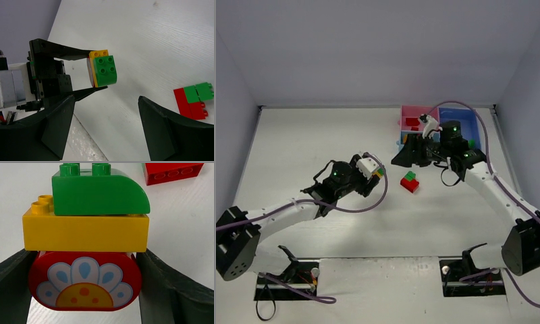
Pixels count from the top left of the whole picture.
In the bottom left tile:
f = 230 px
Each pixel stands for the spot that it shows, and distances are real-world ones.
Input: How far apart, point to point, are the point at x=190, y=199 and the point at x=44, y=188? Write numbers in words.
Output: nineteen centimetres
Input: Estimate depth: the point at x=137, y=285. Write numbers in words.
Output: thirteen centimetres
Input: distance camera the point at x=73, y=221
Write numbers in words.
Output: eleven centimetres
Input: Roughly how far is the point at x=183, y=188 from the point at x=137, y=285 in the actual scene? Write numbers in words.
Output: nineteen centimetres
